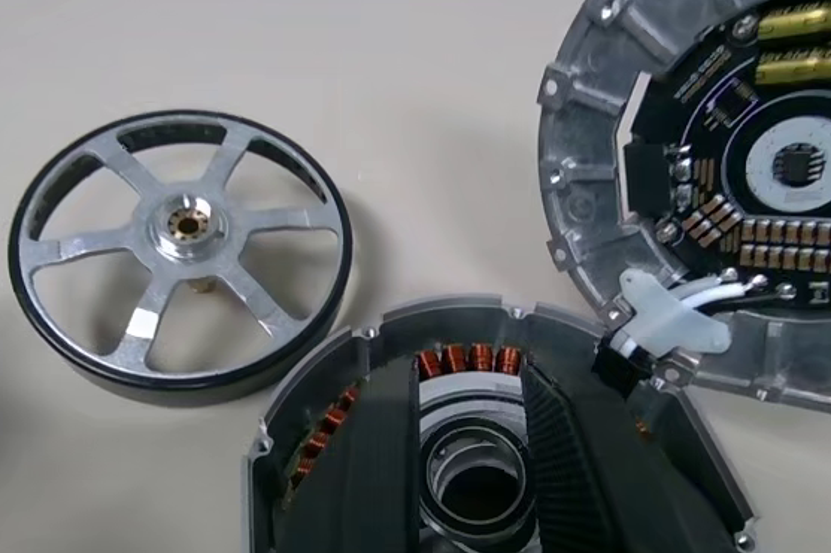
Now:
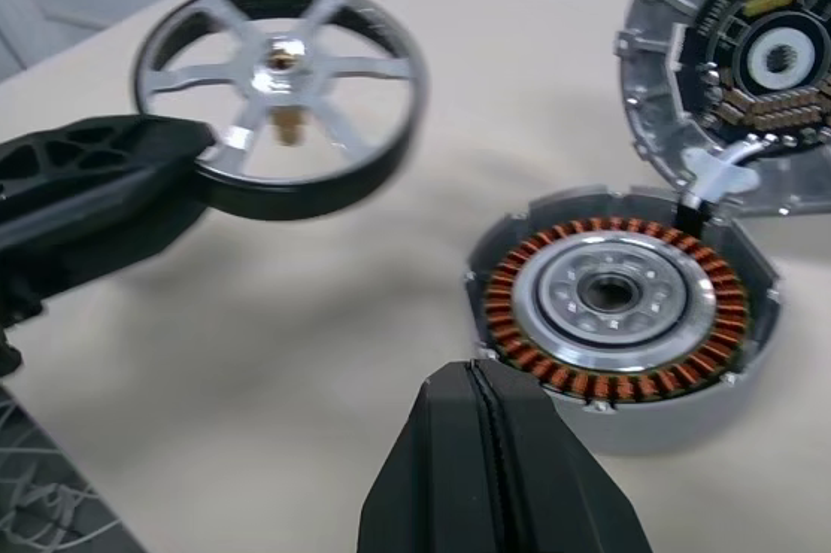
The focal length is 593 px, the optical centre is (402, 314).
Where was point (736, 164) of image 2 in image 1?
[700, 310]
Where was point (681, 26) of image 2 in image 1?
[645, 76]
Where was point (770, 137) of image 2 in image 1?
[758, 280]
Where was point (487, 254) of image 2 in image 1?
[301, 398]
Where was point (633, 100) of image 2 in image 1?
[555, 178]
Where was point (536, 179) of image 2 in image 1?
[403, 247]
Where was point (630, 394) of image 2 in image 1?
out of view
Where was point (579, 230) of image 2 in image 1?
[455, 366]
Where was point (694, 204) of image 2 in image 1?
[627, 352]
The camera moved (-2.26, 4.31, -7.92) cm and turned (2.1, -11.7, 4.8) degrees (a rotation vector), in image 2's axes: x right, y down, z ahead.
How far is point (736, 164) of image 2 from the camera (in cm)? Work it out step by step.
In image 1: (700, 310)
Lens distortion: small
Without the rotation = (700, 310) rotated by (-2.1, 11.7, -4.8) degrees = (871, 299)
Disparity in x = 871 - 736 = 135 px
Pixels from centre = 871 - 402 = 469 px
Depth = (focal length · move right - pixels from centre · move ahead) / disparity = (593 · (-2.26) - 469 · (-7.92)) / 135 = (-1340.18 - (-3714.48)) / 135 = 2374.3 / 135 = 17.6 cm
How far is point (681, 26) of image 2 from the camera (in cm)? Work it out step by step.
In image 1: (645, 76)
Lens distortion: small
Without the rotation = (645, 76) rotated by (-2.1, 11.7, -4.8) degrees = (773, 50)
Disparity in x = 773 - 681 = 92 px
Pixels from centre = 773 - 402 = 371 px
Depth = (focal length · move right - pixels from centre · move ahead) / disparity = (593 · (-2.26) - 371 · (-7.92)) / 92 = (-1340.18 - (-2938.32)) / 92 = 1598.14 / 92 = 17.4 cm
